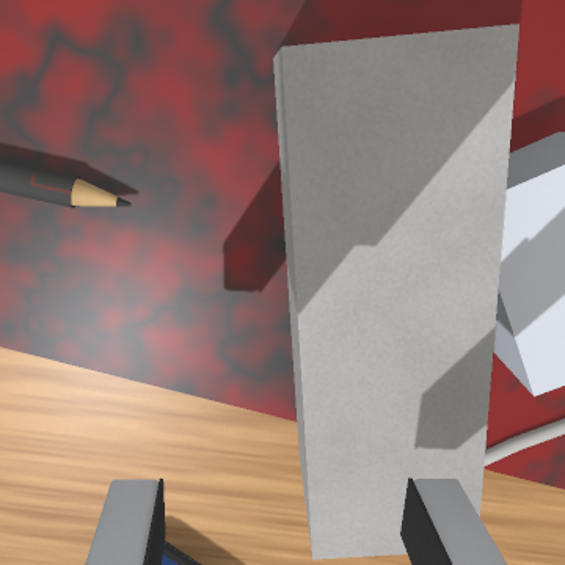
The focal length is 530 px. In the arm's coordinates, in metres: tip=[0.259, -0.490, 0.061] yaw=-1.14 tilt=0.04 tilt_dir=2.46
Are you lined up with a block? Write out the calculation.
Block: pixel (393, 267)
Where the gripper would land: (274, 364)
Offset right in the picture ≈ 0.018 m
Offset up in the picture ≈ 0.040 m
Picture right, in the arm's axes = (cos(yaw), sin(yaw)) = (cos(-1.14), sin(-1.14)) = (0.418, -0.909)
Picture up, in the arm's axes = (-sin(yaw), cos(yaw)) = (0.909, 0.418)
Move = offset right * picture right + offset up * picture up = 0.018 * (0.418, -0.909) + 0.040 * (0.909, 0.418) = (0.044, 0.000) m
Goal = tip + move = (0.259, -0.490) + (0.044, 0.000) = (0.303, -0.490) m
Length of the move = sqrt(0.044^2 + 0.000^2) = 0.044 m
Lined up (within 0.02 m)? 0.044 >= 0.02, so no
